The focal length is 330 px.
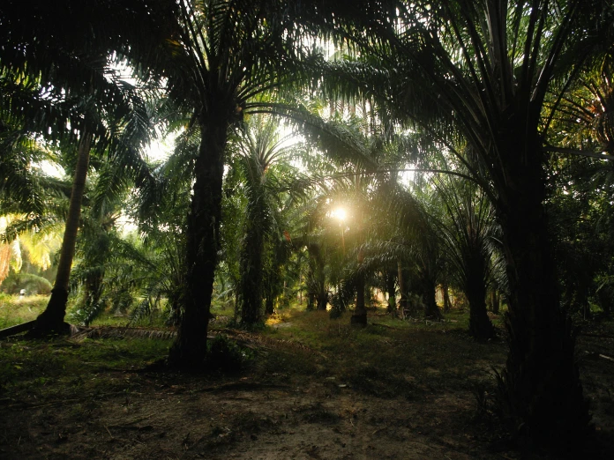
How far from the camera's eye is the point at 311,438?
10.4 feet

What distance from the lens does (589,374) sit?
5563mm

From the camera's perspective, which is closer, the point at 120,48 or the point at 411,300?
the point at 120,48

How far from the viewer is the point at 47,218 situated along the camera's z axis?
12.4 meters

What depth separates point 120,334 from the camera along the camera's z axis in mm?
7425

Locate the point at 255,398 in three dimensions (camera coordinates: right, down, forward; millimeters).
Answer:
(-654, 2148, 4181)

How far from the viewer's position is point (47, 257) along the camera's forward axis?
23950 mm

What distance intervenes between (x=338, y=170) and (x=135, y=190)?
5.49m

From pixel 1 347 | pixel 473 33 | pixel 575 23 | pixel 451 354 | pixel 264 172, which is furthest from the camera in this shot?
pixel 264 172

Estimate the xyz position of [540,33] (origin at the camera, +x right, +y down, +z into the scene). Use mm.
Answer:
(2609, -2203, 3651)

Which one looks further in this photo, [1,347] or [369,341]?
[369,341]

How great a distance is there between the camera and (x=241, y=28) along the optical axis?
16.7 feet

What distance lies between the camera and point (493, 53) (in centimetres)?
416

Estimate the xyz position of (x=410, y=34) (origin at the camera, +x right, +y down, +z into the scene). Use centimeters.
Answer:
(153, -289, 484)

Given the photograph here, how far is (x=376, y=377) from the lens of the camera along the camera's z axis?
17.5 feet

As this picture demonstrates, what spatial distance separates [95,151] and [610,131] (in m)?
10.1

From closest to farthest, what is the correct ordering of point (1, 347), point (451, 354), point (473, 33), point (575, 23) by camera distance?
point (473, 33) < point (575, 23) < point (1, 347) < point (451, 354)

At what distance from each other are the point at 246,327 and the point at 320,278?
7941 millimetres

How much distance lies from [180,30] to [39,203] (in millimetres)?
7115

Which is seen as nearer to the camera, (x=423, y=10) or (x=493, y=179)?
(x=493, y=179)

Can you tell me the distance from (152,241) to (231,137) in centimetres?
535

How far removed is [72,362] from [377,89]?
6887 millimetres

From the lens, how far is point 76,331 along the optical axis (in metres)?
7.42
